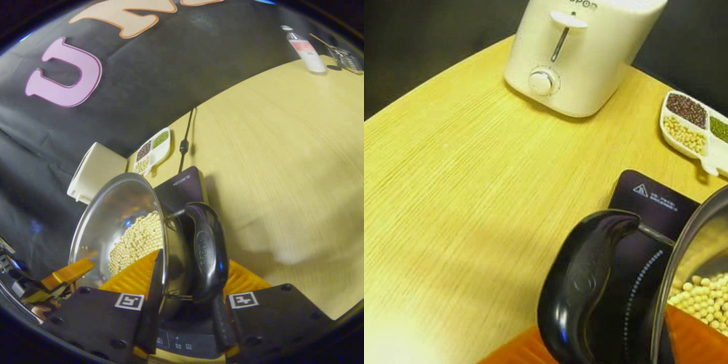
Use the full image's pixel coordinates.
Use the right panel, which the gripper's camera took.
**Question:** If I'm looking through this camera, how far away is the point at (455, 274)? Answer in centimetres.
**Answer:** 20.3 cm

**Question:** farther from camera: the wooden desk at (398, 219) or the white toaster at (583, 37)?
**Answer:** the white toaster

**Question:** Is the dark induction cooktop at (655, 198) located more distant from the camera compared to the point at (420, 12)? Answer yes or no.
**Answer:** no

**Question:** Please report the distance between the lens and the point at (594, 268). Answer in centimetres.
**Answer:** 10.9 cm

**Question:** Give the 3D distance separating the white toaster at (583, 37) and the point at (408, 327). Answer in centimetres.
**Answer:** 29.4 cm

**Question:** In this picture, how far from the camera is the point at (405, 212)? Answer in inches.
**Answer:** 8.8 in

